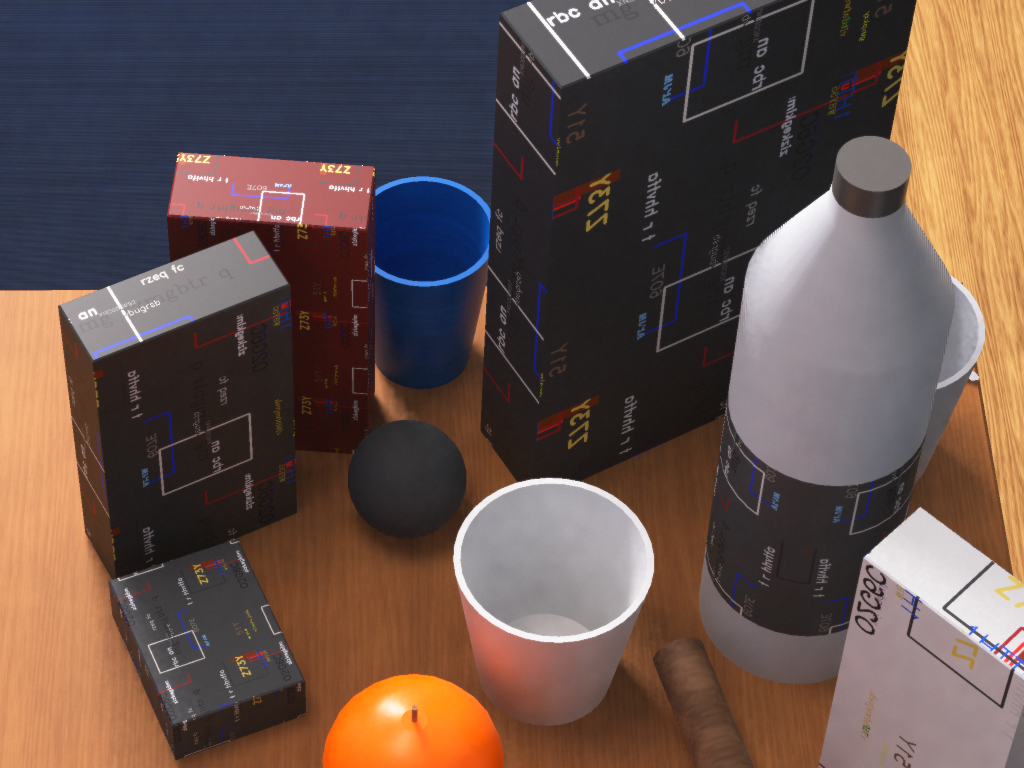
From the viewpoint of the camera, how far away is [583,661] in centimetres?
138.6

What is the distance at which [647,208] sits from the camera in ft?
4.557

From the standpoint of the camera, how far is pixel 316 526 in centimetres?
150.6

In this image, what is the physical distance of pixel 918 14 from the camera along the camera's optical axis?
2.963 m

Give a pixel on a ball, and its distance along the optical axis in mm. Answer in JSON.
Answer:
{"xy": [407, 479], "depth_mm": 1462}

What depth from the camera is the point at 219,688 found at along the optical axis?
141.2 centimetres

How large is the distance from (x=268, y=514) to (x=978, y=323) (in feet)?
1.146

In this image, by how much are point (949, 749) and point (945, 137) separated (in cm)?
160.8

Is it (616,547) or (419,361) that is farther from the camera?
(419,361)

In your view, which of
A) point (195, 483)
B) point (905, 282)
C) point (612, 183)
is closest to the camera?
point (905, 282)

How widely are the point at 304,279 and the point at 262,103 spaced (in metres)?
0.536

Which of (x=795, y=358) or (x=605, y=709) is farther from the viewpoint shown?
(x=605, y=709)

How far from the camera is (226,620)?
56.48 inches

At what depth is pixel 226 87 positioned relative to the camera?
1937mm

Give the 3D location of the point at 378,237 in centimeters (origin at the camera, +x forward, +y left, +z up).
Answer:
(153.6, 6.6, 7.2)

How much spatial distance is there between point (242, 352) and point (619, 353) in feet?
0.603

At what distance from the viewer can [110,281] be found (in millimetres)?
2077

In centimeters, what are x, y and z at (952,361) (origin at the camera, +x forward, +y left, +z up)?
(150.7, -21.2, 1.1)
